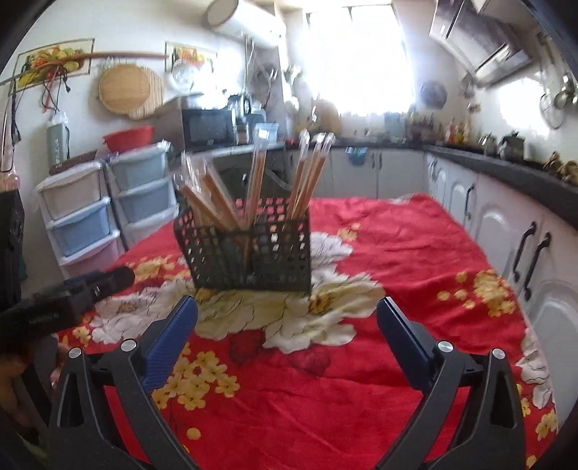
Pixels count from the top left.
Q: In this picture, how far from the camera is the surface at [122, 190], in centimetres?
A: 80.4
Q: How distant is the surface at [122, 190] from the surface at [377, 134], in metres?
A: 2.275
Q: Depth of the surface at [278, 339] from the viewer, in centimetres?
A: 21.5
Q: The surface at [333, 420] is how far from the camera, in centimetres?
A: 12.6
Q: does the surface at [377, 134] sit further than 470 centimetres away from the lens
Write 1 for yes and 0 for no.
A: 0
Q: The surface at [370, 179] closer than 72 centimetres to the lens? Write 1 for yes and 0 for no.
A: 0
